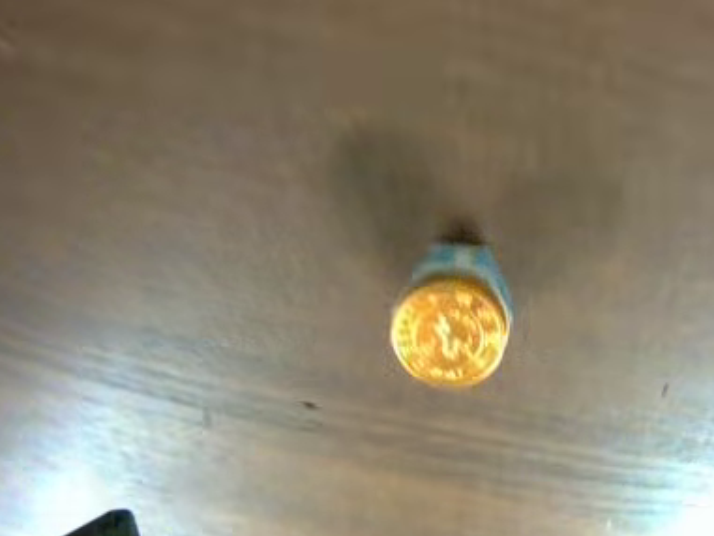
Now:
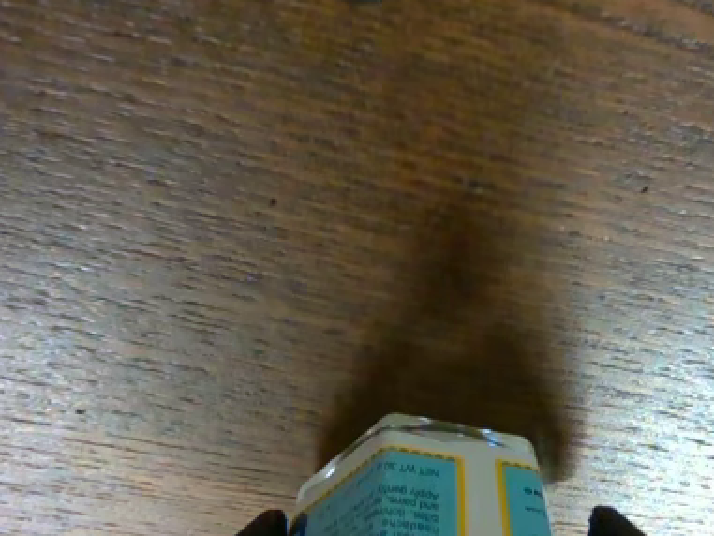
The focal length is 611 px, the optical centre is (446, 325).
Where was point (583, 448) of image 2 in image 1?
[536, 260]
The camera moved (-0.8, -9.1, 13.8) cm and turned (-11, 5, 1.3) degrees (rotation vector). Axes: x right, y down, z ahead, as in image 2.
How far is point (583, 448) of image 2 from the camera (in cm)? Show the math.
In image 1: (536, 260)
Lens distortion: small
Without the rotation = (536, 260) rotated by (11, -5, -1.3) degrees = (482, 137)
Parallax in y = 137 - 448 = -311 px
Pixels from centre = 137 - 325 = -188 px
Depth = (focal length · move down - pixels from centre · move ahead) / parallax = (611 · (-9.1) - (-188) · 13.8) / (-311) = (-5560.1 - (-2594.4)) / (-311) = -2965.7 / (-311) = 9.5 cm
